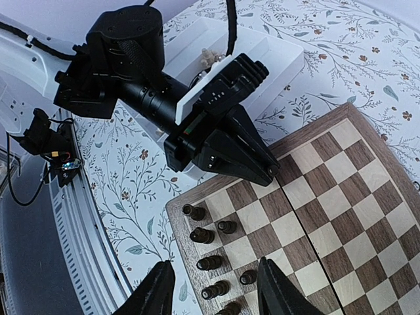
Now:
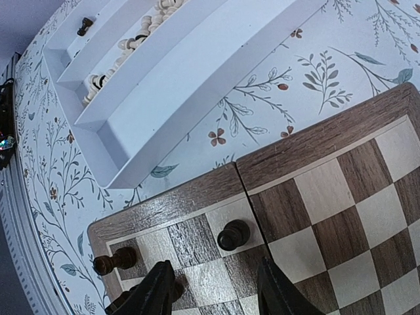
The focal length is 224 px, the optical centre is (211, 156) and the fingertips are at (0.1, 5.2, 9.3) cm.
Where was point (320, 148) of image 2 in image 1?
[301, 139]
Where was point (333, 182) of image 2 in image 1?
[310, 153]
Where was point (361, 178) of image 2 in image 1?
[324, 150]
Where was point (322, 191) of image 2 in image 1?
[305, 158]
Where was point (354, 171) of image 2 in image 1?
[320, 147]
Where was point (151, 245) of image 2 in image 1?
[215, 202]
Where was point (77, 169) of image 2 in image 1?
[150, 175]
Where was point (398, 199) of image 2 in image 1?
[348, 158]
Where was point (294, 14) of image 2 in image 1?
[285, 76]
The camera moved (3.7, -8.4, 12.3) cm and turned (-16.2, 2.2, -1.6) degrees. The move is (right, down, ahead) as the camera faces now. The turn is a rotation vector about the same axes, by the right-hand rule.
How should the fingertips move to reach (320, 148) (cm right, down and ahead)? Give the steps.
Same point in image 1: (301, 139)
Lens distortion: large, but it has little effect on this depth
Corrected for the turn = (301, 139) rotated by (16.2, -2.2, 1.6) degrees = (298, 75)
Shift in y = 75 - 148 = -73 px
Pixels from centre = 75 - 156 = -81 px
Depth = (focal length · move down - pixels from centre · move ahead) / shift = (224 · (-8.4) - (-81) · 12.3) / (-73) = (-1881.6 - (-996.3)) / (-73) = -885.3 / (-73) = 12.1 cm
Right of the camera ≈ 6.4 cm
Down from the camera ≈ -0.4 cm
Offset = (right, down, depth) - fingertips = (6.4, -0.4, 12.1) - (0.1, 5.2, 9.3) = (6.3, -5.6, 2.8) cm
Is that point where the fingertips would close? no
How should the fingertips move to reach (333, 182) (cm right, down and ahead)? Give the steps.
Same point in image 1: (310, 153)
Lens distortion: large, but it has little effect on this depth
Corrected for the turn = (310, 153) rotated by (16.2, -2.2, 1.6) degrees = (305, 91)
Shift in y = 91 - 182 = -91 px
Pixels from centre = 91 - 156 = -65 px
Depth = (focal length · move down - pixels from centre · move ahead) / shift = (224 · (-8.4) - (-65) · 12.3) / (-91) = (-1881.6 - (-799.5)) / (-91) = -1082.1 / (-91) = 11.9 cm
Right of the camera ≈ 7.3 cm
Down from the camera ≈ 1.5 cm
Offset = (right, down, depth) - fingertips = (7.3, 1.5, 11.9) - (0.1, 5.2, 9.3) = (7.2, -3.7, 2.6) cm
Is that point where the fingertips would close? no
